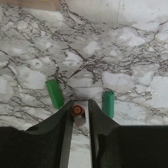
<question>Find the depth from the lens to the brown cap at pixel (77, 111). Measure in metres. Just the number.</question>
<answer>0.130</answer>
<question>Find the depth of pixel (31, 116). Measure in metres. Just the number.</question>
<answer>0.161</answer>
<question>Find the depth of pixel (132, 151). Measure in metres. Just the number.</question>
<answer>0.031</answer>
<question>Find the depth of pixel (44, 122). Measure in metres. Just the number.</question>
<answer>0.085</answer>
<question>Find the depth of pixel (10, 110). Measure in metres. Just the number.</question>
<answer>0.156</answer>
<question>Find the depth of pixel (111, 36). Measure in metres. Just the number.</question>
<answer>0.138</answer>
